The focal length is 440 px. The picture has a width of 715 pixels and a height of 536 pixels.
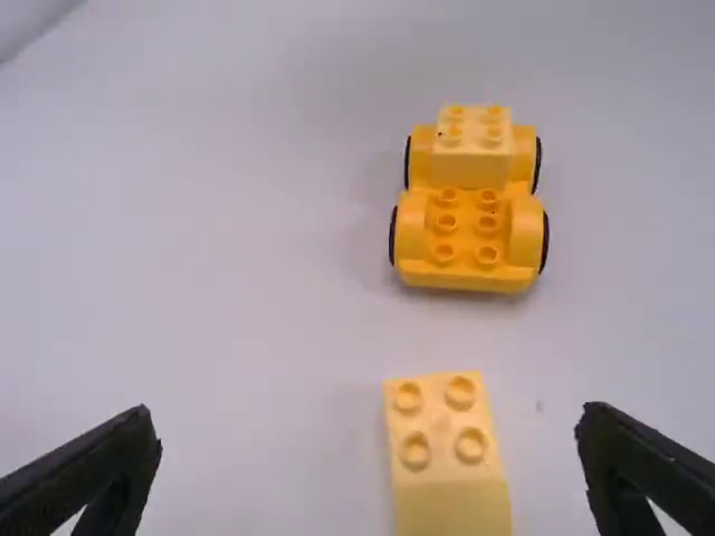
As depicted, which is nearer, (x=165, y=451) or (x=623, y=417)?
(x=623, y=417)

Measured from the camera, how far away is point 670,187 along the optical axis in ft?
0.692

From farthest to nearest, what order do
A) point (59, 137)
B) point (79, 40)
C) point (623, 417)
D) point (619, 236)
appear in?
point (79, 40), point (59, 137), point (619, 236), point (623, 417)

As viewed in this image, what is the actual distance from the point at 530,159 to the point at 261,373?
0.145 meters

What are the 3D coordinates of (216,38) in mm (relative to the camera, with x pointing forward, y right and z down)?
(371, -129, -201)

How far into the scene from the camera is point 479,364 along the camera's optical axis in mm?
166

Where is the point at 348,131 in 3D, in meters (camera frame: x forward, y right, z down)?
(0.266, -0.012, -0.086)

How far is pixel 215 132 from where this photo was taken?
28.2 centimetres

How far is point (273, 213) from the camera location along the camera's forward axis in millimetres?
229

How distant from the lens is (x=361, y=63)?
1.039 feet

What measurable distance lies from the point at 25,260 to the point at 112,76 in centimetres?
19.6

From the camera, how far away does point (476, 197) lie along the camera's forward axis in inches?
7.26

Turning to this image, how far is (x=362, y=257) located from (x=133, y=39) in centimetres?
34.5

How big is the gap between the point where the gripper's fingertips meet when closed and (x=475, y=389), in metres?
0.054

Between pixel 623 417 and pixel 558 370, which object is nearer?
pixel 623 417

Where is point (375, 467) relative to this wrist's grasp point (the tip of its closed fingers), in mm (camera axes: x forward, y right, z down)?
(52, 3, 32)

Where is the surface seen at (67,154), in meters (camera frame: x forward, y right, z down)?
(0.286, -0.199, -0.078)

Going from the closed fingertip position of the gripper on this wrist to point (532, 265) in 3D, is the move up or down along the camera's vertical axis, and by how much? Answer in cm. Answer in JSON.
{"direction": "up", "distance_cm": 3.7}

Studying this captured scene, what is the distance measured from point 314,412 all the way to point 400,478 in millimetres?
47

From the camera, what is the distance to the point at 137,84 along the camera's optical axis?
33.6 cm

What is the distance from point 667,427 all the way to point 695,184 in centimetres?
12.9

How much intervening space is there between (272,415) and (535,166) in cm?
15.2

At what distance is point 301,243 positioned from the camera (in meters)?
0.214

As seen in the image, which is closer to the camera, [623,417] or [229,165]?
[623,417]

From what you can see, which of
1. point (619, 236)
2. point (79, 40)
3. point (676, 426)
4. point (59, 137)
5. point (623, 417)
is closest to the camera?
point (623, 417)

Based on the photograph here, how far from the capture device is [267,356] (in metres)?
0.178

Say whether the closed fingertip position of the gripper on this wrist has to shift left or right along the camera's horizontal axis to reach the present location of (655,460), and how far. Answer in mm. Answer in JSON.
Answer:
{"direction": "right", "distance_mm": 47}
